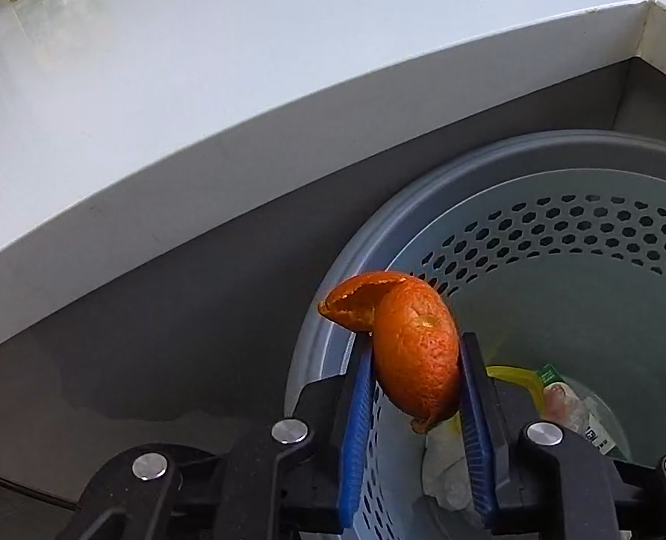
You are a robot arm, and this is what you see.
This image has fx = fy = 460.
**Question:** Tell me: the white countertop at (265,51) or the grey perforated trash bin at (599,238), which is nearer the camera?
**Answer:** the white countertop

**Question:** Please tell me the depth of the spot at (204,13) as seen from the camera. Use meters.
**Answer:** 0.200 meters

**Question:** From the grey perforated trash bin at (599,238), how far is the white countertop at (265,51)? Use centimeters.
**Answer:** 21.5 centimeters

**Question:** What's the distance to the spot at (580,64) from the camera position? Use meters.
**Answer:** 0.177 meters

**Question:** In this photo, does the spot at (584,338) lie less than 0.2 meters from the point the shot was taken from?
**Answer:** no

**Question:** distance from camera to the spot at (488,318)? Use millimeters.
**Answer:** 303 millimeters

